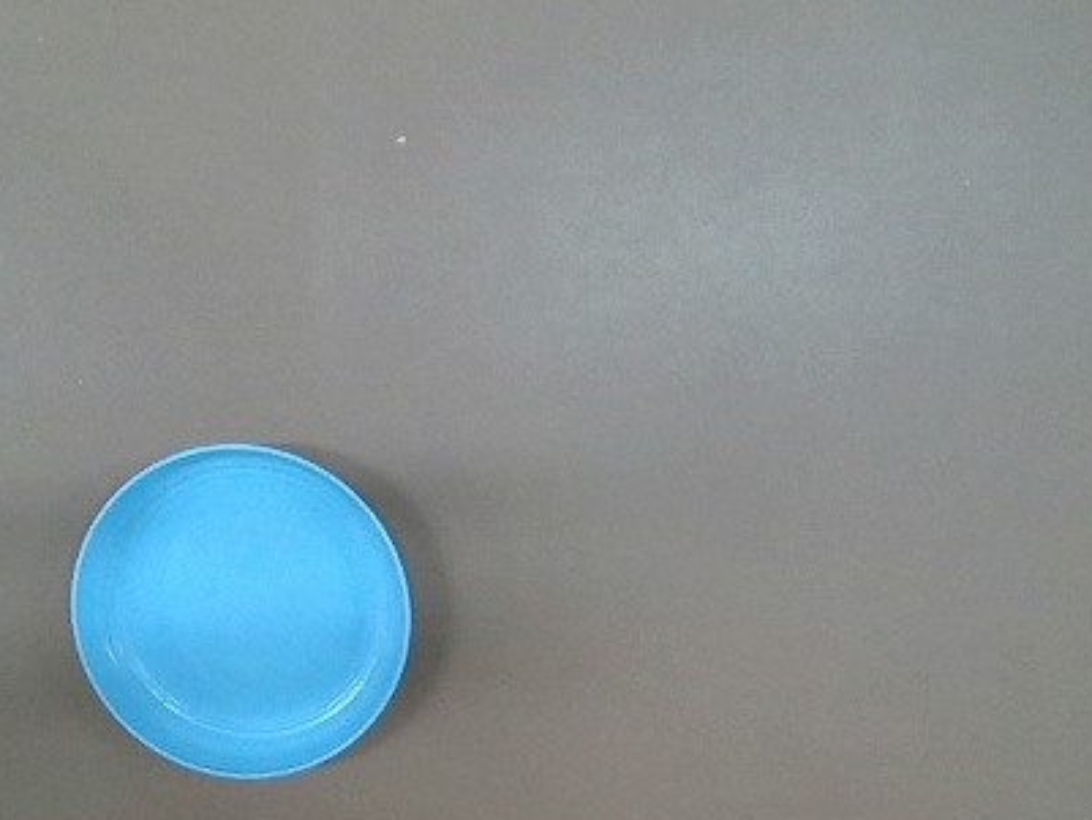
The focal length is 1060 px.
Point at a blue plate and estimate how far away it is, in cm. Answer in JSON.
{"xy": [238, 578], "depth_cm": 61.6}
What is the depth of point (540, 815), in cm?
63.5
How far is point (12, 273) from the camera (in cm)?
60.3
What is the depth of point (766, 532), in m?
0.605
